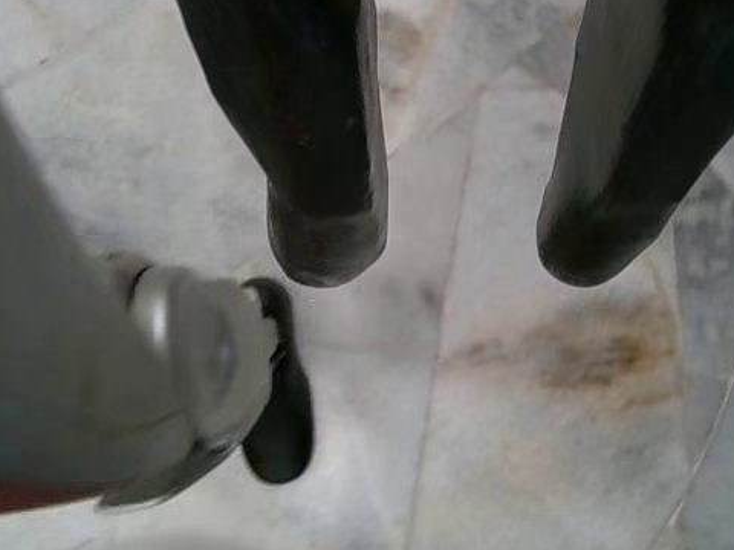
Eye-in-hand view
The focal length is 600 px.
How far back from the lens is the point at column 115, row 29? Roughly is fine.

65cm

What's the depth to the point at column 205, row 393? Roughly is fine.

27cm

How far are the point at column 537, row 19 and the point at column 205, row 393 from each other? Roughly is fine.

59cm

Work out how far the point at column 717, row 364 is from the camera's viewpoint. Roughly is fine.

59cm

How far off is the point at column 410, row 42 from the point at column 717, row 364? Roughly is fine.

47cm

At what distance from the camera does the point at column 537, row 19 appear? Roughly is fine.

67cm

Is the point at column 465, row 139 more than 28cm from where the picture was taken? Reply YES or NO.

YES

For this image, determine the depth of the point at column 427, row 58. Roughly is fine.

65cm

